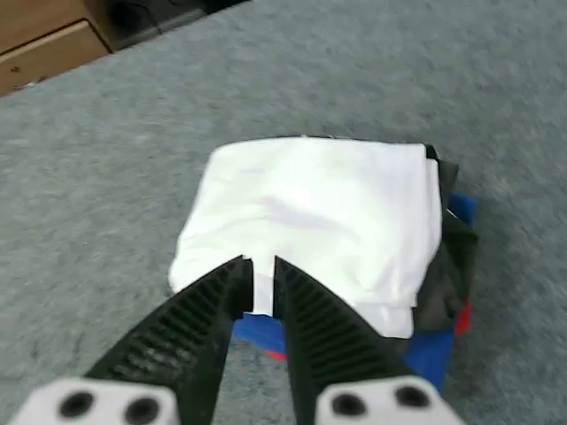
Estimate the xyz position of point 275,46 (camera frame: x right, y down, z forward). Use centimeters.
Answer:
(-0.3, -16.5, 41.4)

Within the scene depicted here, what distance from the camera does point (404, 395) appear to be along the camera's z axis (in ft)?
0.256

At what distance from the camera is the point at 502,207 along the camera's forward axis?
0.346 m

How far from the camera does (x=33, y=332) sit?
36.3 cm

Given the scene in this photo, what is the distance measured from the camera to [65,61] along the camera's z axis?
100.2cm

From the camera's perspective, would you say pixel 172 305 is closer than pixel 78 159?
Yes

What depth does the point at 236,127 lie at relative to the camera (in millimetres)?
395

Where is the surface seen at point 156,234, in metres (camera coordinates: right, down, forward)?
(-0.113, 0.025, 0.375)

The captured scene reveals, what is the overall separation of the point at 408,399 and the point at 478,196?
31.2cm

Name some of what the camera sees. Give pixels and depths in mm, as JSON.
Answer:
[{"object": "white shirt", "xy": [310, 213], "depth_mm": 262}]

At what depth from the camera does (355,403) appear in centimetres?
7.6

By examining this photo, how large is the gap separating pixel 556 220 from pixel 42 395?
38.6 cm

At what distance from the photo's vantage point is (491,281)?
1.088ft

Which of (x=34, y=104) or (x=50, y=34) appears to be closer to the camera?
(x=34, y=104)

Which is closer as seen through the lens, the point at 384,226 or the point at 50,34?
the point at 384,226

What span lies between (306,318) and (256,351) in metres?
0.252

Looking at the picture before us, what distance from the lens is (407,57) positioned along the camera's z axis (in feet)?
1.287

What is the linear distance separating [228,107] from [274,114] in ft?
0.157
